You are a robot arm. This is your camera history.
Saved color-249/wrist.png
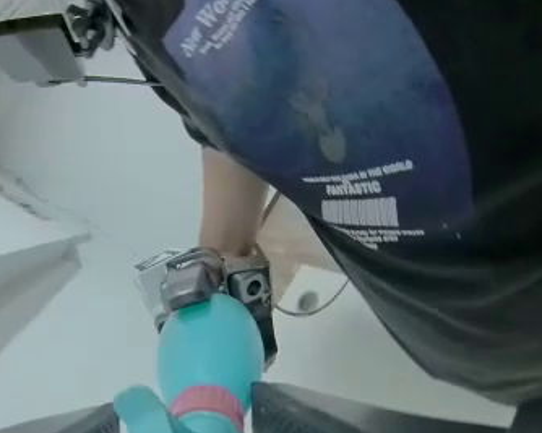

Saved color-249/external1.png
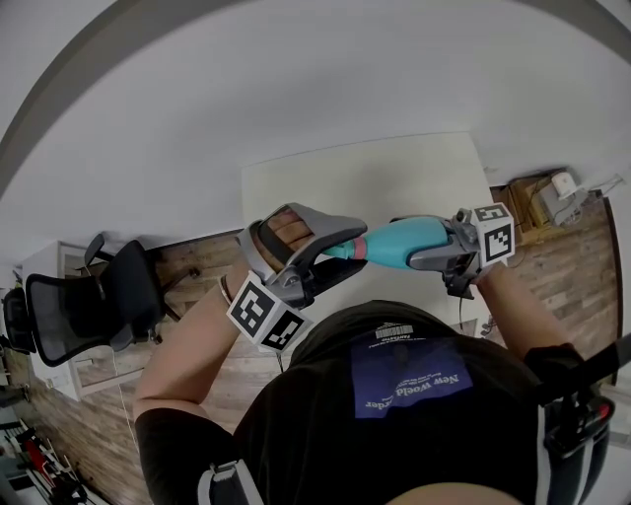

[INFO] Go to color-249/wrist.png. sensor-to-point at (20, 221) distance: 2.3 feet
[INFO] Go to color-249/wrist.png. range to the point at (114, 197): 6.3 feet
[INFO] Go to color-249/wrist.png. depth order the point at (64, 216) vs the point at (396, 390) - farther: the point at (64, 216)
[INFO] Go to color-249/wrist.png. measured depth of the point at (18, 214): 2.5 feet
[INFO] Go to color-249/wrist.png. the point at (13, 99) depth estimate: 4.7 feet
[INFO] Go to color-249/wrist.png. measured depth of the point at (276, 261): 7.0 feet
